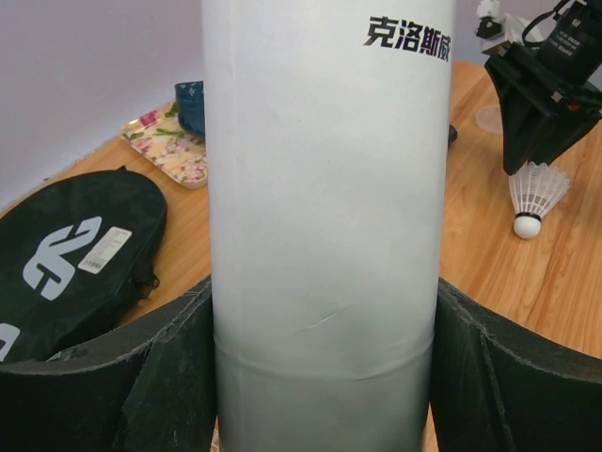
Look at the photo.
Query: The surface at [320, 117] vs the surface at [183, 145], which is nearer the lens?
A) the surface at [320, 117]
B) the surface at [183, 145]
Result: A
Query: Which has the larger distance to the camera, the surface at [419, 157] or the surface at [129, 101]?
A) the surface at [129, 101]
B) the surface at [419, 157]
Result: A
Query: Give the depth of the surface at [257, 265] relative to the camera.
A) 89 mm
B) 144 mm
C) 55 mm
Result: A
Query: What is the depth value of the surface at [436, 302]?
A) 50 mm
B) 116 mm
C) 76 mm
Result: B
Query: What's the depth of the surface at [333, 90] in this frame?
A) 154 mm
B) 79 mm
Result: B
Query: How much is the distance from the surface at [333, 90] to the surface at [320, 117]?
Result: 6 mm
